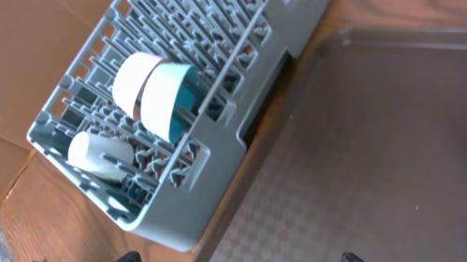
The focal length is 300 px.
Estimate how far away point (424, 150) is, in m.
0.30
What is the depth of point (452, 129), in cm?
29.5
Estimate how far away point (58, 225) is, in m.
0.62
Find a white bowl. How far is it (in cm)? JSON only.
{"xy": [132, 80], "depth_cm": 45.8}
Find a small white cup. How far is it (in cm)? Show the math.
Pixel: (94, 153)
Opposite edges: (94, 174), (107, 136)
Apparent size = sqrt((107 - 94)^2 + (174 - 136)^2) = 40 px
True size ≈ 6.6 cm
Distance from the camera = focal length * true size / apparent size = 300 * 6.6 / 40 = 49.5 cm
